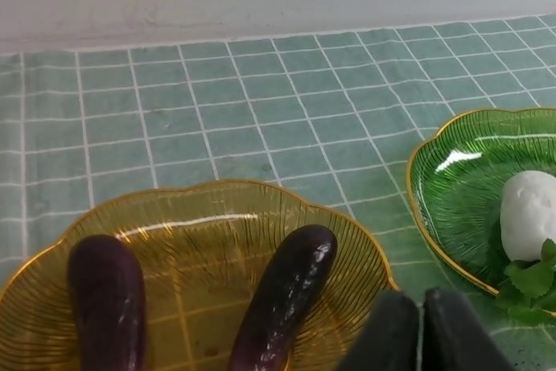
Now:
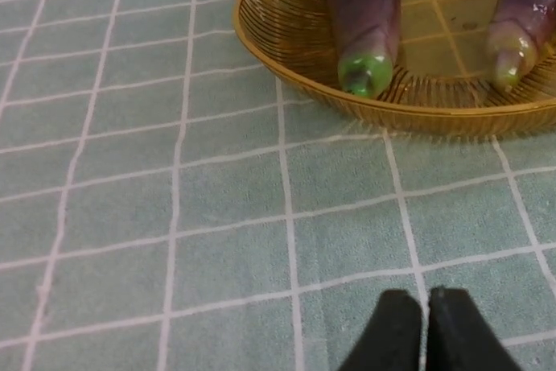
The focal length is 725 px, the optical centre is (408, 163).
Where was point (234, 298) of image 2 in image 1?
out of view
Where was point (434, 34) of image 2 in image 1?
[179, 362]
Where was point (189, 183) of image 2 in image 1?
out of view
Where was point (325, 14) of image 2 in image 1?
[77, 338]
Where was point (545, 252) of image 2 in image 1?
out of view
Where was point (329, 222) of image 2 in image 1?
out of view
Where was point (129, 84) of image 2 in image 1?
out of view
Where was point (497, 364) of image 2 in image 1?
on the gripper
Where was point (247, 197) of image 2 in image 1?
out of view
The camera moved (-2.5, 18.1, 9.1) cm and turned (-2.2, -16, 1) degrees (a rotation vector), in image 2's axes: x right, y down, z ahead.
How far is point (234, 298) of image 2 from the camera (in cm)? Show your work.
In image 1: out of view, so can't triangulate
Depth by eye ~ 27.4 cm
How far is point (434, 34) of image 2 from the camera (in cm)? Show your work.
In image 1: (179, 362)
Lens distortion: small
Corrected for the turn = (179, 362) rotated by (2.2, 16, -1) degrees = (393, 326)
Disparity in y = 326 - 34 = 292 px
Pixels from centre = 326 - 163 = 163 px
Depth = (focal length * move down - pixels from centre * move ahead) / disparity = (725 * 18.1 - 163 * 9.1) / 292 = (13122.5 - 1483.3) / 292 = 11639.2 / 292 = 39.9 cm
